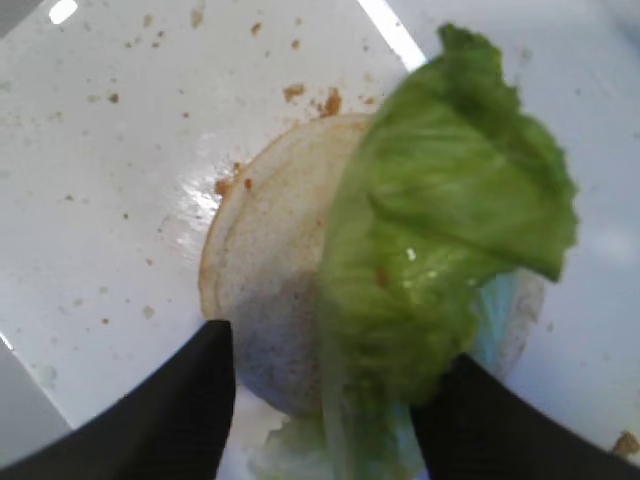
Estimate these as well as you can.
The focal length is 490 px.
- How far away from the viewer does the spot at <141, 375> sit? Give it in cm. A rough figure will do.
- 16 cm, roughly.
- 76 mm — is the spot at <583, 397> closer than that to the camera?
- No.
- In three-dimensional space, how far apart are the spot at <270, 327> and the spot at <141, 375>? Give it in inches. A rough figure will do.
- About 2 in.
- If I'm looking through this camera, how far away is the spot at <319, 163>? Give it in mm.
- The spot at <319, 163> sits about 129 mm away.
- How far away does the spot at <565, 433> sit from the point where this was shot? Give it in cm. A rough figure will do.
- Roughly 7 cm from the viewpoint.
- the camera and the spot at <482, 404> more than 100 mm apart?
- No.
